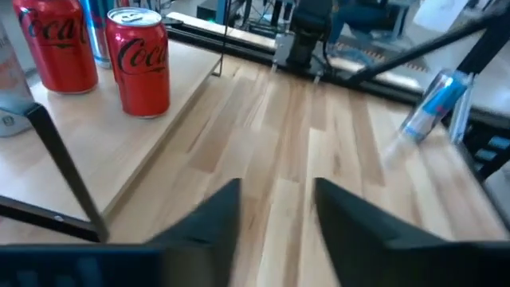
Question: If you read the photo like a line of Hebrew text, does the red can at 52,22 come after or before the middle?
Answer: After.

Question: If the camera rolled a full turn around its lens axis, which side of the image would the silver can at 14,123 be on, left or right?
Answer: Left.

